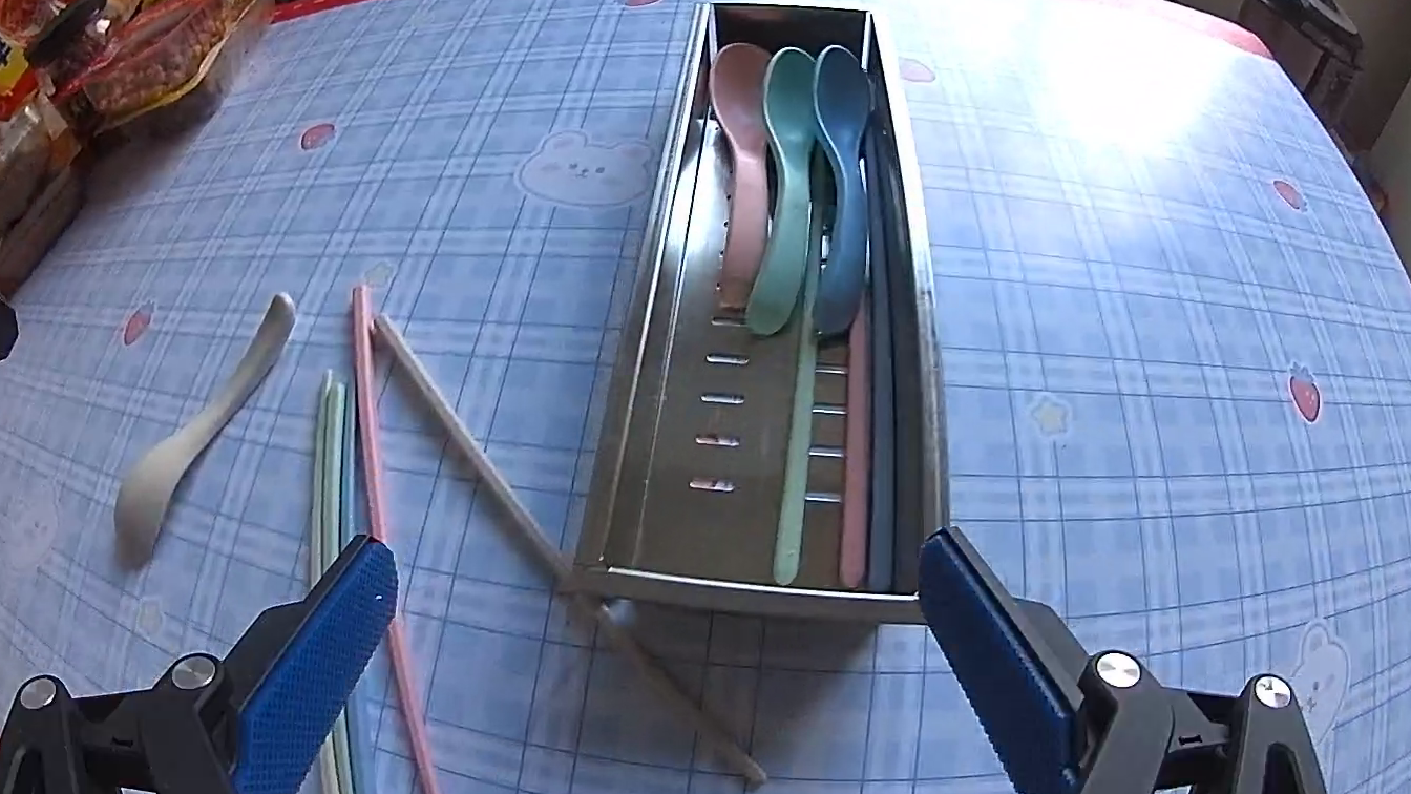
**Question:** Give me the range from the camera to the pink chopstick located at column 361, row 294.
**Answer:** 26.5 centimetres

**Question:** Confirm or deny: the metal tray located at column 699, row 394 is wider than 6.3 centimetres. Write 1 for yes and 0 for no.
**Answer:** 1

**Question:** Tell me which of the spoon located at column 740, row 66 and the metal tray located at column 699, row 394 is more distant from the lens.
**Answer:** The spoon

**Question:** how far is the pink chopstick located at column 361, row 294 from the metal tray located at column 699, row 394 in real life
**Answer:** 15.5 centimetres

